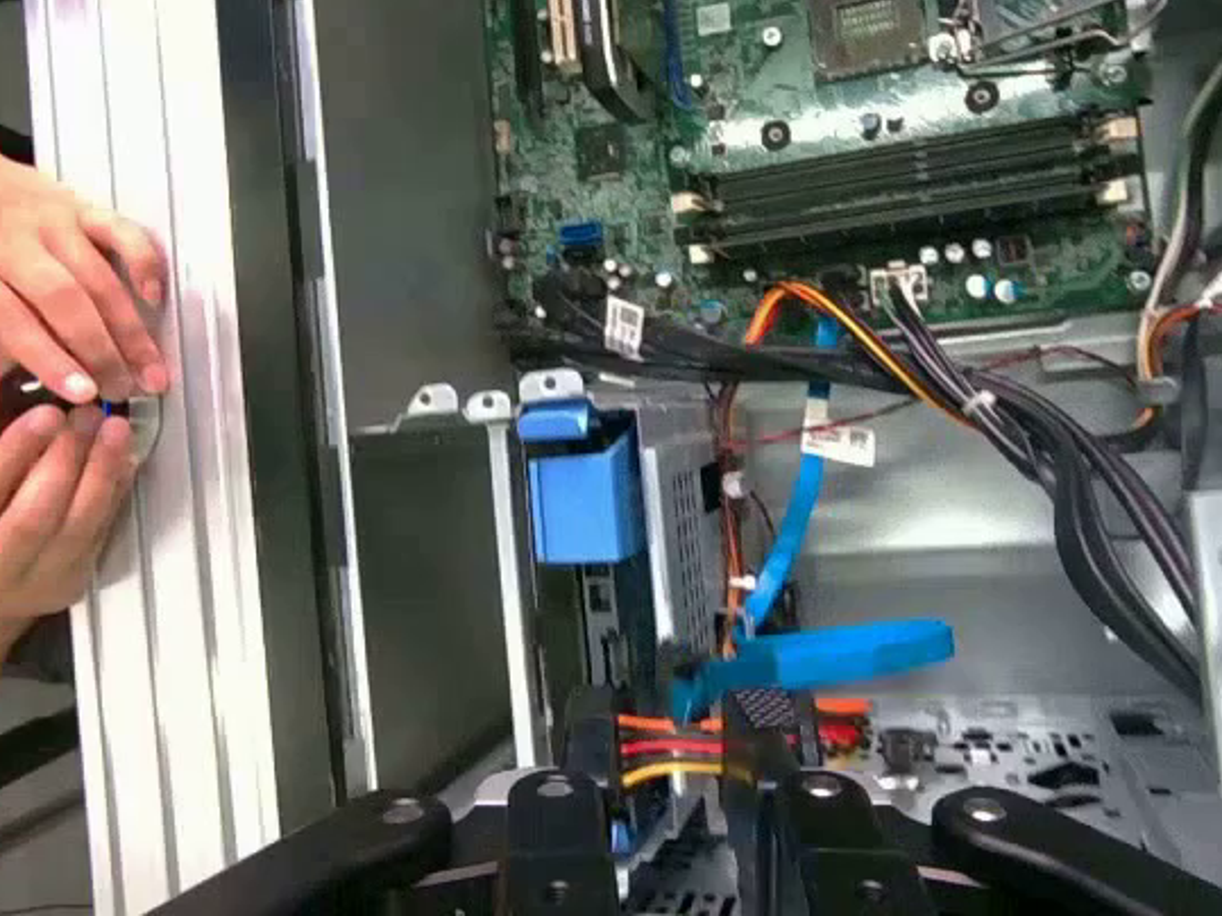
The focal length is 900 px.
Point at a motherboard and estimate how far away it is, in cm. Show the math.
Location: (833, 55)
Edges: (490, 82), (1148, 82)
Apparent span = 1148 - 490 = 658 px
Physical span ≈ 24.8 cm
Distance = focal length * physical span / apparent span = 900 * 24.8 / 658 = 33.9 cm
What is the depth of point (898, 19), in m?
0.33
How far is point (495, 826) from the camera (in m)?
0.11
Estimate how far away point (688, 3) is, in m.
0.35
